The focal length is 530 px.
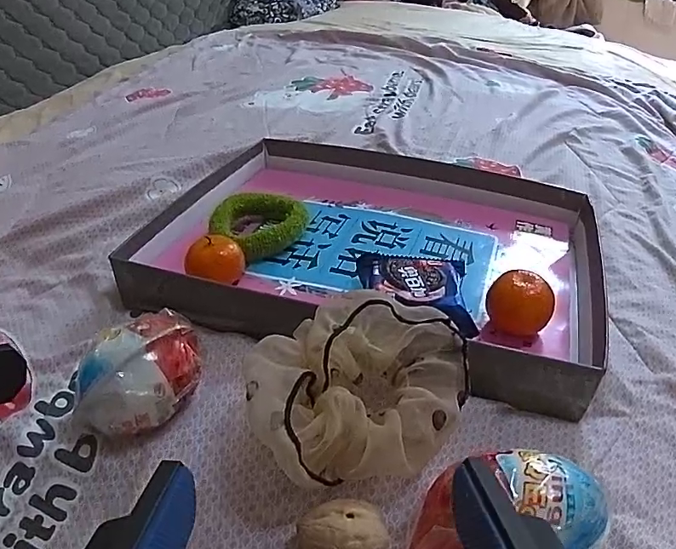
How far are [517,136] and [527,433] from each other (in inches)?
16.89

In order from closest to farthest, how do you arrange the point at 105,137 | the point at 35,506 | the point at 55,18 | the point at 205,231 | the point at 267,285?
the point at 35,506, the point at 267,285, the point at 205,231, the point at 105,137, the point at 55,18

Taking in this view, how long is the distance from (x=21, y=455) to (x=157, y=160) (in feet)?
1.17

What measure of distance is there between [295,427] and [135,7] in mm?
1132

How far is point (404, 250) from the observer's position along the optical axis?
373mm

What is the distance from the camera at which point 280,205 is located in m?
0.40

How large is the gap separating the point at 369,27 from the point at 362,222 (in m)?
0.97

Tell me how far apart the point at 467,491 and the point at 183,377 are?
0.514 feet

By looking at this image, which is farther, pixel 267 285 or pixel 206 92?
pixel 206 92

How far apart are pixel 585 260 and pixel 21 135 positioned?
68.7 centimetres

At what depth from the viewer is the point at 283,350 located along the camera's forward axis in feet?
0.72

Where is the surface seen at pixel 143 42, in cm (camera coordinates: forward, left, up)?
(104.4, 43.1, 53.7)

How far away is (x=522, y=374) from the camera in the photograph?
9.69 inches

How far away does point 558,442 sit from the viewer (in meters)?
0.24

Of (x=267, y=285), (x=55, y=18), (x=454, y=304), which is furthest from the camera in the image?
(x=55, y=18)

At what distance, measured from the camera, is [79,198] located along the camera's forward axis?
1.448 feet

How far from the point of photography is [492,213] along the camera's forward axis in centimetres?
42.4

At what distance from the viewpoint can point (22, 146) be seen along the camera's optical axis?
558 mm

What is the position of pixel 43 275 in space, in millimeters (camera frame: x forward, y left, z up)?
(349, 220, 4)

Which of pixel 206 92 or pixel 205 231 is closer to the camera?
pixel 205 231

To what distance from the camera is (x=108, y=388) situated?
20.6cm

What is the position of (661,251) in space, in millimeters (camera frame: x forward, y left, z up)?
(383, -274, 27)

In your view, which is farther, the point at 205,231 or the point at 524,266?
the point at 205,231
